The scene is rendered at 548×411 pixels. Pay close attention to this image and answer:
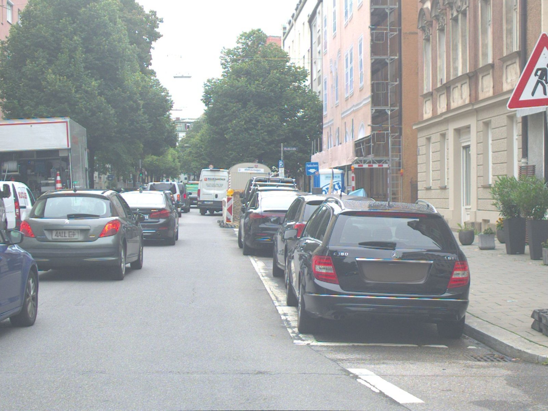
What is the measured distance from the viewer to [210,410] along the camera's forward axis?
8.21m

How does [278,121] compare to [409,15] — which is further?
[278,121]

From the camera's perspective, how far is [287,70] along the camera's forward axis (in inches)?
2891

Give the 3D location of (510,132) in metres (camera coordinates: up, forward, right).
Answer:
(1.94, 31.37, 6.32)

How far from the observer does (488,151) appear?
3400 centimetres

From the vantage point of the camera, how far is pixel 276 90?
237 ft

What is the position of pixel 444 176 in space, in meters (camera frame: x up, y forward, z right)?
(1.02, 40.90, 5.92)

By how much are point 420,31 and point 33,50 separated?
20.7m

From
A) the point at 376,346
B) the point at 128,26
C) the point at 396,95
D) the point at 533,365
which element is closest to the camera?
the point at 533,365

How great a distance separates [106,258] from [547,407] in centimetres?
1072

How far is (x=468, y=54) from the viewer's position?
3709 centimetres

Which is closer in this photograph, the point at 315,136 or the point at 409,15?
the point at 409,15

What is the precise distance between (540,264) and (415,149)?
84.7ft

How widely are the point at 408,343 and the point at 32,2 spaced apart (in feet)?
206

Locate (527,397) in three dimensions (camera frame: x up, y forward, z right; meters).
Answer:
(-1.45, 8.95, 1.93)

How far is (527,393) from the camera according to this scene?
9.08 m

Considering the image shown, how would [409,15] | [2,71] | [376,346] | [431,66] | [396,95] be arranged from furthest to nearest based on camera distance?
[2,71] > [396,95] > [409,15] > [431,66] > [376,346]

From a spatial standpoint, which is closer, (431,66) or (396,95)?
(431,66)

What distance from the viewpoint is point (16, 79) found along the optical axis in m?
58.6

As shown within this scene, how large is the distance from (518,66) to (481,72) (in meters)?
3.56

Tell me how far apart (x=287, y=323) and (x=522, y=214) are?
11.8 meters

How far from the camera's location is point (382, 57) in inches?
1842

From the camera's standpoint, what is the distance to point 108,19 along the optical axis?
57.8 m
